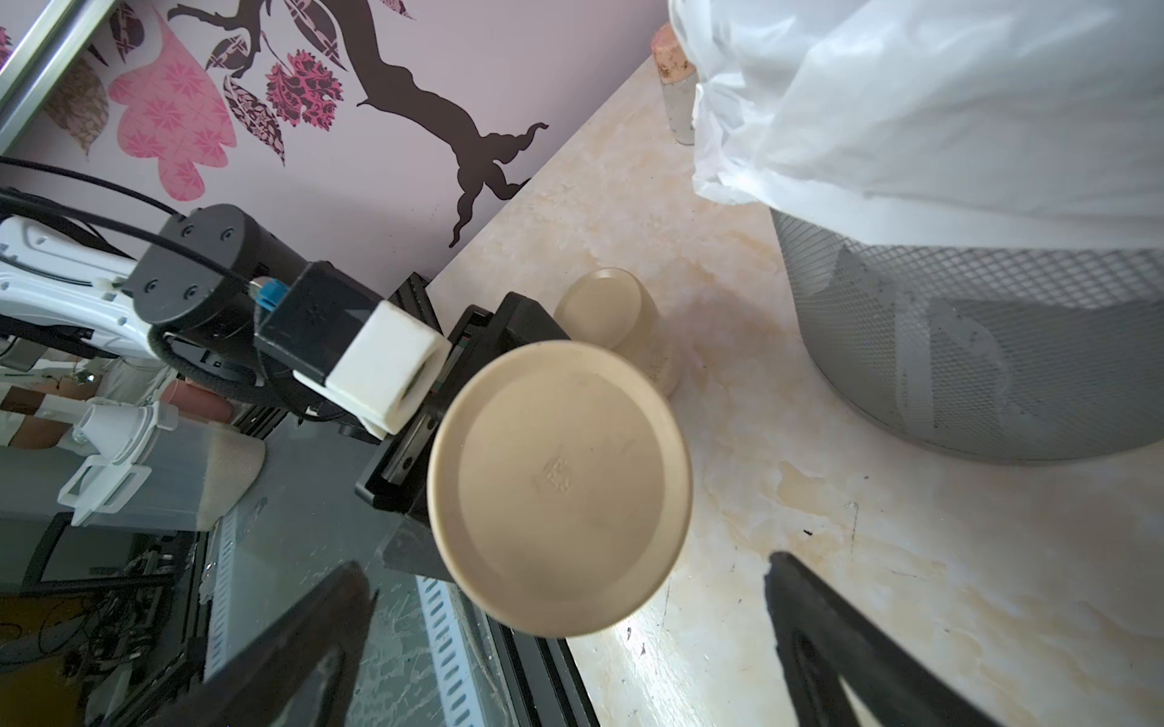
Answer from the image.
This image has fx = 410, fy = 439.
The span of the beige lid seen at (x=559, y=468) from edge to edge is 0.080 meters.
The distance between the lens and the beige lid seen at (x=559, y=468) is 0.127 meters.
